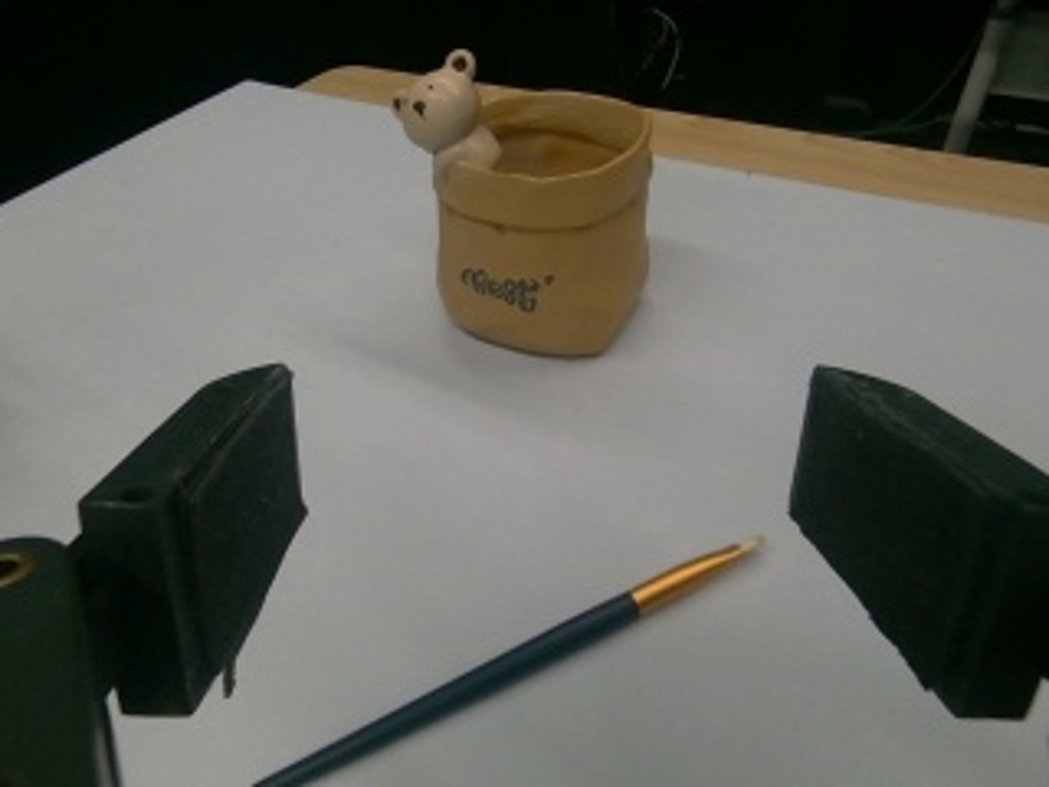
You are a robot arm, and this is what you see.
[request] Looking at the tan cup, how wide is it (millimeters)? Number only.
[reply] 72
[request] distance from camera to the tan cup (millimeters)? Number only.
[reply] 232
